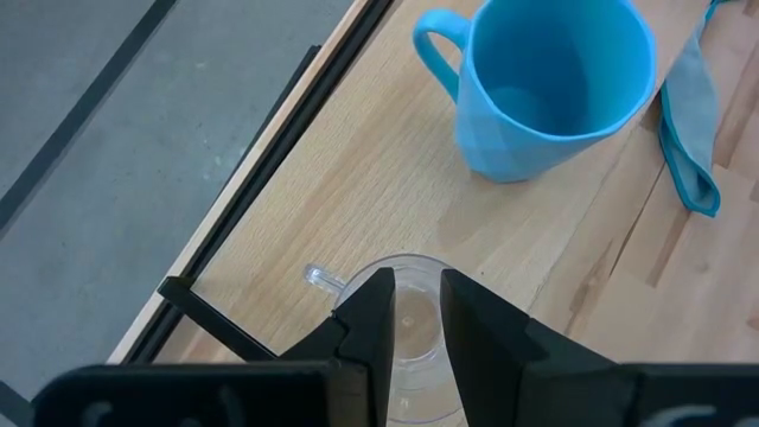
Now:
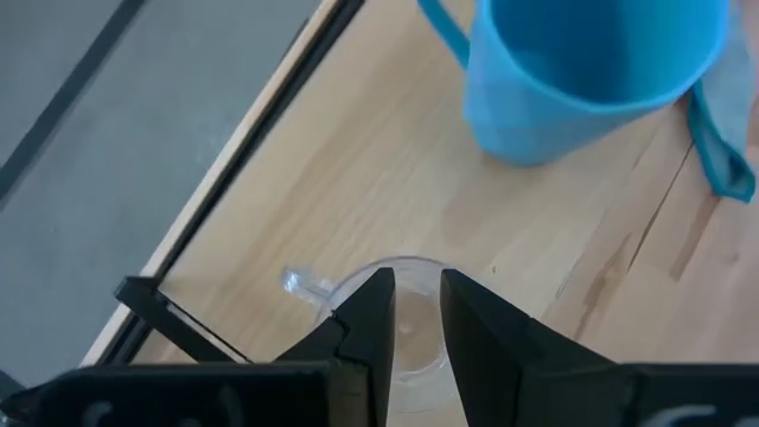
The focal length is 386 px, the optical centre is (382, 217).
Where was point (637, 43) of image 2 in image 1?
[593, 82]
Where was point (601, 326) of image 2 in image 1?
[588, 328]
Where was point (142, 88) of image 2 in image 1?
[153, 110]
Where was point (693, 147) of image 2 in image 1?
[665, 163]
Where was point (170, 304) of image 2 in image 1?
[202, 302]
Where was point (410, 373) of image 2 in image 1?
[411, 360]
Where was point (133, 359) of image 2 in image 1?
[154, 361]
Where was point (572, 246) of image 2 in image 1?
[549, 251]
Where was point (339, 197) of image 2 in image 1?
[349, 209]
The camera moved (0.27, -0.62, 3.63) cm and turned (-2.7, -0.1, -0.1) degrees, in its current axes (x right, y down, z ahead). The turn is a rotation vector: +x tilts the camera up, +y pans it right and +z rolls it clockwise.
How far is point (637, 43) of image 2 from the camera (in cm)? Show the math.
Same point in image 1: (593, 82)
Lens distortion: small
With the camera's turn undone = (593, 82) rotated by (2.7, 0.1, 0.1) degrees = (598, 61)
Shift in x = 598 - 637 = -39 px
Pixels from centre = 598 - 382 = 216 px
Depth = (focal length * move right - pixels from centre * move ahead) / shift = (386 * 0.27 - 216 * 3.63) / (-39) = (104.22 - 784.08) / (-39) = -679.86 / (-39) = 17.4 cm
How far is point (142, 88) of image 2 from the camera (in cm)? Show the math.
Same point in image 1: (153, 110)
Lens distortion: small
With the camera's turn undone = (153, 110) rotated by (2.7, 0.1, 0.1) degrees = (151, 90)
Shift in x = 151 - 142 = 9 px, too small to triangulate
Depth ~ 120.3 cm
